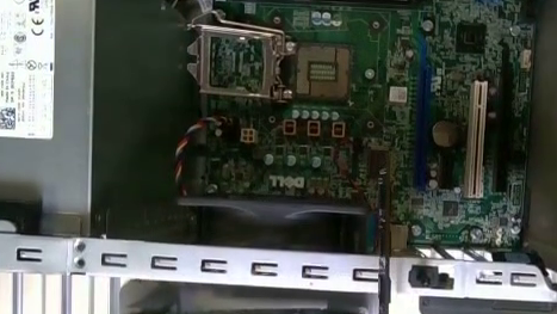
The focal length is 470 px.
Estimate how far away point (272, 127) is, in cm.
35.8
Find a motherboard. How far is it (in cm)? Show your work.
Pixel: (366, 50)
Endpoints: (193, 70), (530, 89)
Size in pixels = √((530 - 193)² + (89 - 70)²) = 338 px
Real size ≈ 24.8 cm
Distance = focal length × real size / size in pixels = 470 × 24.8 / 338 = 34.5 cm
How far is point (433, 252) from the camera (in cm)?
35.2
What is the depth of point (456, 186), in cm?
35.8
